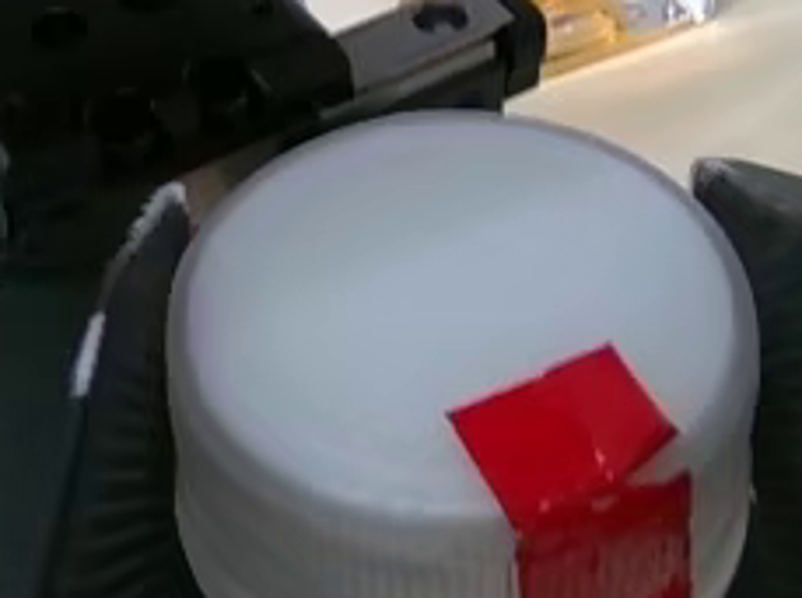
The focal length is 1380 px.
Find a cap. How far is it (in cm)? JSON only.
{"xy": [457, 358], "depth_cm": 8.0}
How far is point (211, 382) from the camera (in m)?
0.08
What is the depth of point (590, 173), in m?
0.09
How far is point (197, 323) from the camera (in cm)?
8.6
